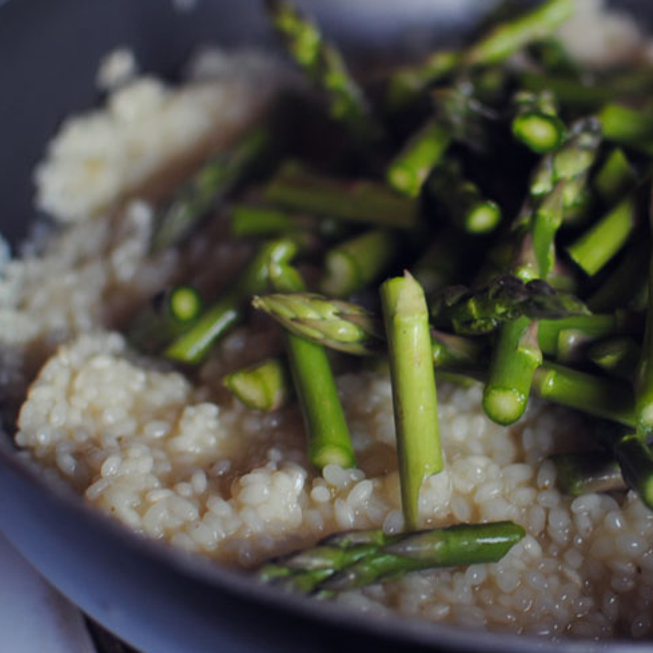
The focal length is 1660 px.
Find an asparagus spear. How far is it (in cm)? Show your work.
Location: (387, 556)
Opposite edges: (257, 577), (524, 534)
Span in the image = sqrt((524 - 257)^2 + (577 - 534)^2) = 270 px
Real span: about 5.2 cm
Depth = focal length * real span / span in the image = 1660 * 5.2 / 270 = 32.0 cm
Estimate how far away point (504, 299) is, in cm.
34.1
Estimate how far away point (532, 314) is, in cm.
34.0
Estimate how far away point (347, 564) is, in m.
0.316
